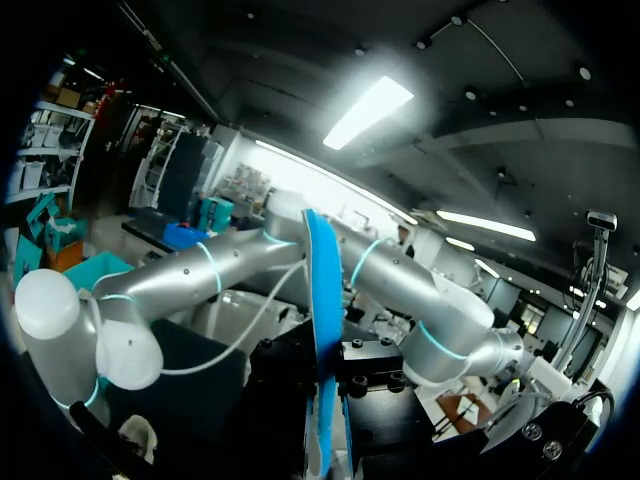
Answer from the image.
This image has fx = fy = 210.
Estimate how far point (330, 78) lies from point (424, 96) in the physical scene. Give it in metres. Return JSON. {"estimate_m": 1.359}
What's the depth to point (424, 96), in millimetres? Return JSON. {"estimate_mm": 1809}
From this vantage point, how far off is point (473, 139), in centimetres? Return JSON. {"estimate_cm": 163.8}
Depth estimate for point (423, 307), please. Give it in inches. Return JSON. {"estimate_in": 12.0}
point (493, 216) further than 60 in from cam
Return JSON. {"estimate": true}
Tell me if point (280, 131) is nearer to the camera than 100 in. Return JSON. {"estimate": false}
